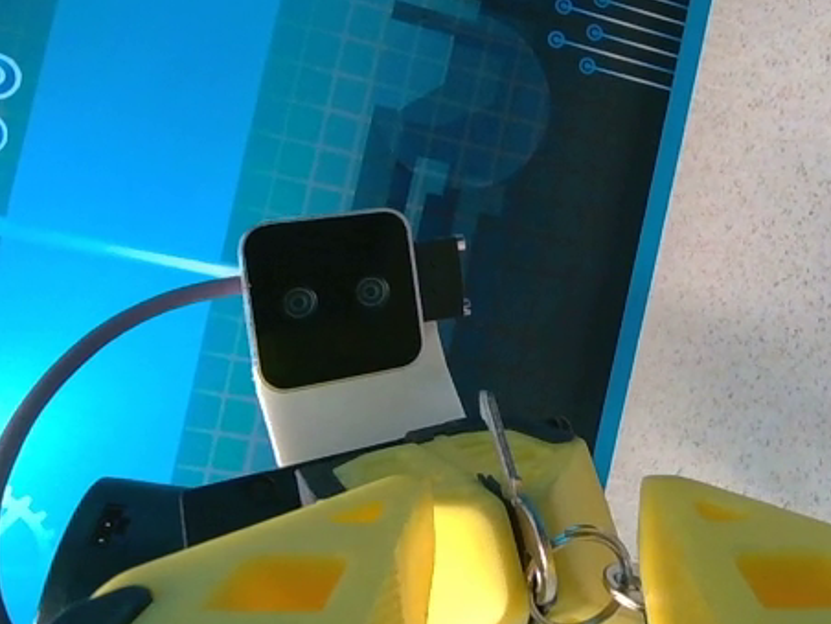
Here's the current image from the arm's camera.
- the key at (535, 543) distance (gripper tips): 1.1cm.
